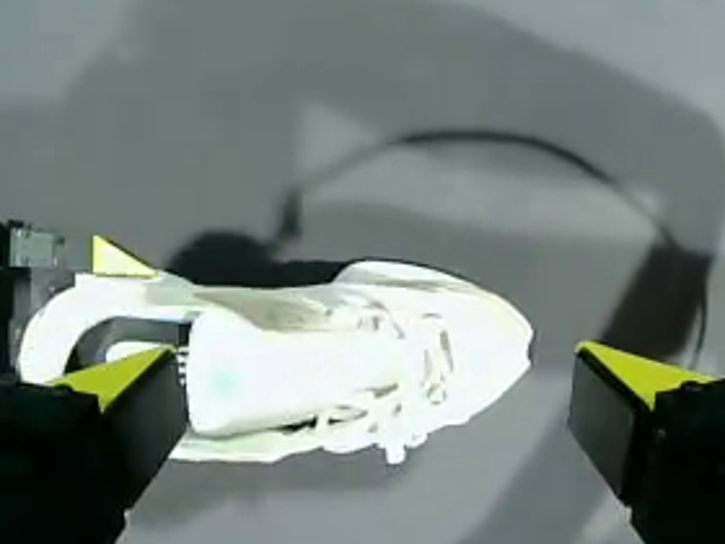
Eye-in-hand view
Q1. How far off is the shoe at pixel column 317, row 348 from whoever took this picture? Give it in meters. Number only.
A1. 0.258

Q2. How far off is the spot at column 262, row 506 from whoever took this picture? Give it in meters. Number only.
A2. 0.345

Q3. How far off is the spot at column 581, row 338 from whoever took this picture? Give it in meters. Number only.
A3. 0.402

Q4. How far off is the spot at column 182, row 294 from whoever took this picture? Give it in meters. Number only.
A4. 0.251

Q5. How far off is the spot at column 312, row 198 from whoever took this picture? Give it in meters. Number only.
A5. 0.339

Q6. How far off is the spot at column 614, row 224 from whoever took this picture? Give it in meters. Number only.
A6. 0.404

